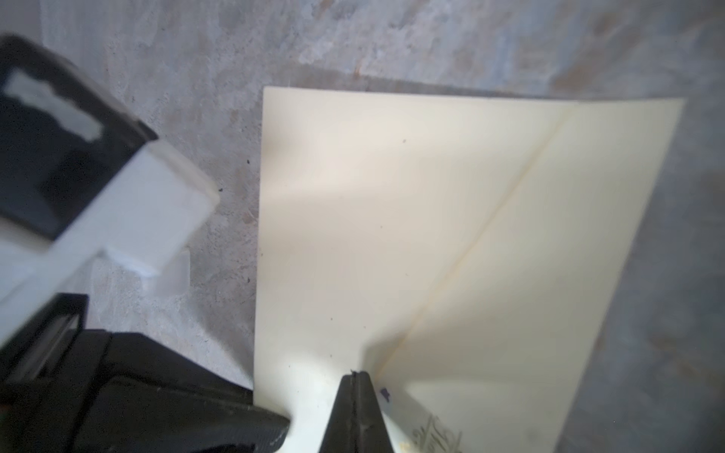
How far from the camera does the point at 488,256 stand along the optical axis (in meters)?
0.075

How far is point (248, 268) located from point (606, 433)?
0.470 feet

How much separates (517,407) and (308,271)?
3.30 inches

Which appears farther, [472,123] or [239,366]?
[239,366]

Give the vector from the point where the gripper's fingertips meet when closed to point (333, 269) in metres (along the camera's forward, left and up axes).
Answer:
(0.010, 0.006, 0.040)

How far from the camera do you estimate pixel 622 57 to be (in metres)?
0.058

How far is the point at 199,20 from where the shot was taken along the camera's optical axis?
0.142 m

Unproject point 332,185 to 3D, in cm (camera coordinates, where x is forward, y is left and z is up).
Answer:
(10.0, 0.7, 2.1)

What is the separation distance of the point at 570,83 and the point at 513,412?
84 mm

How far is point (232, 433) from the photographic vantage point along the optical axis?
0.101 metres

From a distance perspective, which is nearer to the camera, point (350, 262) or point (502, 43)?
point (502, 43)

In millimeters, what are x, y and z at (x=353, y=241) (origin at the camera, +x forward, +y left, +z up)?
(98, -1, 1)

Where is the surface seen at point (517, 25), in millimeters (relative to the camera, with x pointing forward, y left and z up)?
(67, -45, 54)

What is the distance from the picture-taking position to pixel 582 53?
6.1 centimetres

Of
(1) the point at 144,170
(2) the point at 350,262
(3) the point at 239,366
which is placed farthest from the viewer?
(3) the point at 239,366

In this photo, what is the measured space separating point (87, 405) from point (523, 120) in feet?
0.470

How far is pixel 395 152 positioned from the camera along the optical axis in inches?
3.41

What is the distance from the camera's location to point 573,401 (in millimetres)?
66

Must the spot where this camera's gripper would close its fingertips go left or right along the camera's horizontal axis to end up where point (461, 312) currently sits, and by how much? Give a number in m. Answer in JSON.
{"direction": "right", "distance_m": 0.037}

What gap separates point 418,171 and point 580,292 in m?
0.052

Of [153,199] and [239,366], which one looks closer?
[153,199]

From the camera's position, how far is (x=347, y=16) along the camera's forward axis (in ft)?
0.306

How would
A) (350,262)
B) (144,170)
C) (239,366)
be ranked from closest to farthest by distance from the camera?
(144,170) < (350,262) < (239,366)

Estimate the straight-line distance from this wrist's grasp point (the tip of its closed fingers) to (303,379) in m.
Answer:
0.034

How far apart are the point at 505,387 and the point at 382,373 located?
0.041 meters

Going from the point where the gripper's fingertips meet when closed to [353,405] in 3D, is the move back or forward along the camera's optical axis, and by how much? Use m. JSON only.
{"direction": "back", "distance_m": 0.020}

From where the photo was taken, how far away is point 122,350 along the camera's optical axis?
0.092 metres
